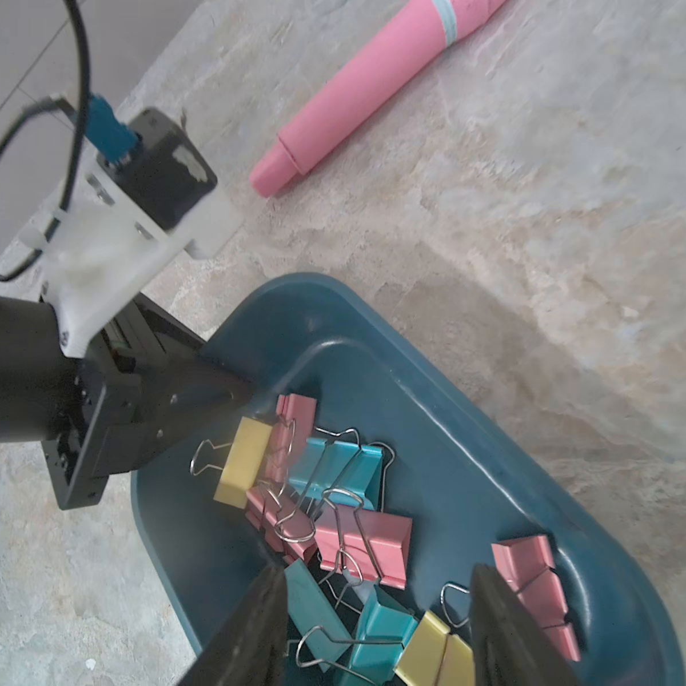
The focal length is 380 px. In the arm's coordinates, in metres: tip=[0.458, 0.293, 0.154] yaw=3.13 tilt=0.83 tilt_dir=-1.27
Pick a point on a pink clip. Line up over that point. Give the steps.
Pink clip: pixel (296, 408)
Where the gripper would land: (453, 536)
Gap right in the picture ≈ -0.092 m
Gap up in the picture ≈ 0.068 m
Picture right, in the arm's axes = (cos(yaw), sin(yaw)) = (cos(3.13), sin(3.13)) = (-1.000, 0.012)
Picture up, in the arm's axes = (-sin(yaw), cos(yaw)) = (-0.012, -1.000)
Move = gap right × picture right + gap up × picture up = -0.092 × (-1.000, 0.012) + 0.068 × (-0.012, -1.000) = (0.091, -0.069) m
New position = tip + move = (0.458, 0.293) + (0.091, -0.069) = (0.549, 0.224) m
Distance to move = √(0.091² + (-0.069)²) = 0.114 m
Already lined up (within 0.02 m)? 0.114 ≥ 0.02, so no
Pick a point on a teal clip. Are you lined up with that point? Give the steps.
Teal clip: pixel (350, 463)
Where the gripper would land: (453, 536)
Gap right in the picture ≈ -0.055 m
Gap up in the picture ≈ 0.036 m
Picture right, in the arm's axes = (cos(yaw), sin(yaw)) = (cos(3.13), sin(3.13)) = (-1.000, 0.012)
Picture up, in the arm's axes = (-sin(yaw), cos(yaw)) = (-0.012, -1.000)
Move = gap right × picture right + gap up × picture up = -0.055 × (-1.000, 0.012) + 0.036 × (-0.012, -1.000) = (0.055, -0.037) m
New position = tip + move = (0.458, 0.293) + (0.055, -0.037) = (0.513, 0.256) m
Distance to move = √(0.055² + (-0.037)²) = 0.066 m
Lined up (within 0.02 m)? 0.066 ≥ 0.02, so no
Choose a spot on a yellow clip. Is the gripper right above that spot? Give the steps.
Yellow clip: pixel (251, 439)
Where the gripper would land: (453, 536)
Gap right in the picture ≈ -0.123 m
Gap up in the picture ≈ 0.051 m
Picture right, in the arm's axes = (cos(yaw), sin(yaw)) = (cos(3.13), sin(3.13)) = (-1.000, 0.012)
Picture up, in the arm's axes = (-sin(yaw), cos(yaw)) = (-0.012, -1.000)
Move = gap right × picture right + gap up × picture up = -0.123 × (-1.000, 0.012) + 0.051 × (-0.012, -1.000) = (0.122, -0.052) m
New position = tip + move = (0.458, 0.293) + (0.122, -0.052) = (0.580, 0.241) m
Distance to move = √(0.122² + (-0.052)²) = 0.133 m
Lined up (within 0.02 m)? 0.133 ≥ 0.02, so no
